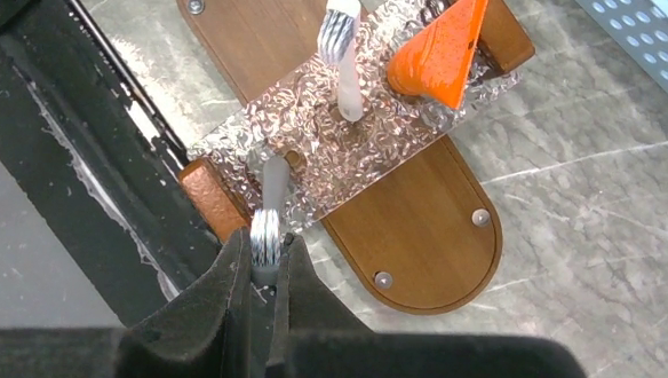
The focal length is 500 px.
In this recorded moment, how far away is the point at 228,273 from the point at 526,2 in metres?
0.312

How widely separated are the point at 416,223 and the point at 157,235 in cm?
19.3

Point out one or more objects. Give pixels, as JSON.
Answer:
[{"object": "grey toothbrush", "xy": [272, 193]}]

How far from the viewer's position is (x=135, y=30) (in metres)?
0.349

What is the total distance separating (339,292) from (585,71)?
0.748 feet

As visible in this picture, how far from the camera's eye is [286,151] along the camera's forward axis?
0.274 meters

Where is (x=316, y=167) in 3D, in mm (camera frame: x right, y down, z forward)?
(-10, -12, 274)

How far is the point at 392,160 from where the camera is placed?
10.69 inches

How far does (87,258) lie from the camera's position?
1.218 feet

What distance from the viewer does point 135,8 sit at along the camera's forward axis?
1.138ft

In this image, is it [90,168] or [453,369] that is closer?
[453,369]

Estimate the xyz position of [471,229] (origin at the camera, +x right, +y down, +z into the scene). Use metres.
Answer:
(0.090, 0.026, 0.336)

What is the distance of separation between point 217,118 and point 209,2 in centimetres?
8.1

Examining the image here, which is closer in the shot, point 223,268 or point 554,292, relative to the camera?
point 223,268

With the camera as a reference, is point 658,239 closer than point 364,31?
No

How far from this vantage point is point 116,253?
370mm

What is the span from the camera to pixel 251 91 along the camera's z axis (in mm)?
327

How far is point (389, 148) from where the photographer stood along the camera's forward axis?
0.271 metres
